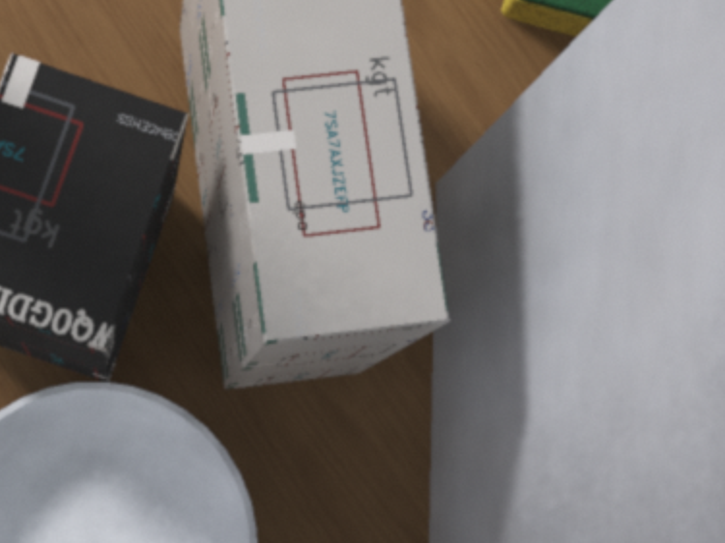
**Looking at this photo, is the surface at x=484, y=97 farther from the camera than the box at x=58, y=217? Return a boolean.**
True

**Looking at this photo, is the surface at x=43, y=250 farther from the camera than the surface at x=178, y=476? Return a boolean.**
False

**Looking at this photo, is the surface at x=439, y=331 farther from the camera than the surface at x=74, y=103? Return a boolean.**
True

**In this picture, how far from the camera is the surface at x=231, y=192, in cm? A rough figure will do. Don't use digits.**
Sixty-three centimetres

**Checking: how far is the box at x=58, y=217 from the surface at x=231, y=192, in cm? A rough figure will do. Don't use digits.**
Six centimetres

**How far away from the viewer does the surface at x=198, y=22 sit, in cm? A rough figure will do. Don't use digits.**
Sixty-nine centimetres

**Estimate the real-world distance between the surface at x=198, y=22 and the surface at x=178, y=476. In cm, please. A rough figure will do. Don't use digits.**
Twenty centimetres

